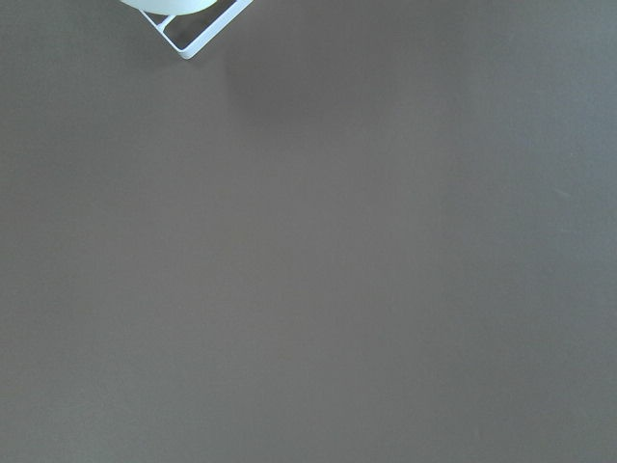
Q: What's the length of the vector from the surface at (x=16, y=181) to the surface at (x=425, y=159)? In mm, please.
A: approx. 300 mm
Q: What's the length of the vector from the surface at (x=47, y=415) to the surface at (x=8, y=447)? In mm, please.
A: approx. 39 mm
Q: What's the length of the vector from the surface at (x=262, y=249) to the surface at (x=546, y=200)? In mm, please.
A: approx. 210 mm
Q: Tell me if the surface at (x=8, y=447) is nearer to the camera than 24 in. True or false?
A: true
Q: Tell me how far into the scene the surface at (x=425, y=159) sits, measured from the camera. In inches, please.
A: approx. 12.8 in
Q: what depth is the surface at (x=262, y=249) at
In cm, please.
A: approx. 32.8 cm
